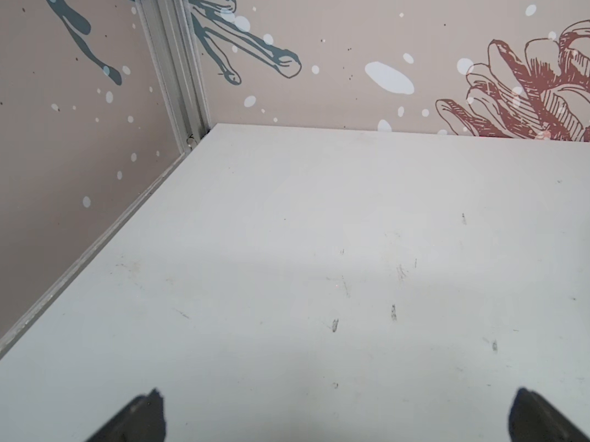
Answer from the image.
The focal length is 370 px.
The depth of the spot at (512,367) is 20.5 centimetres.
The depth of the spot at (314,38) is 44.0 centimetres.
The depth of the spot at (488,119) is 43.7 centimetres.
The depth of the spot at (134,236) is 33.4 centimetres.
The depth of the spot at (16,419) is 22.6 centimetres.
The depth of the spot at (547,10) is 36.5 centimetres.
A straight line from the spot at (277,85) to the spot at (16,419) would be 39.1 centimetres long.
From the viewpoint of this photo, the spot at (277,85) is 48.2 centimetres away.
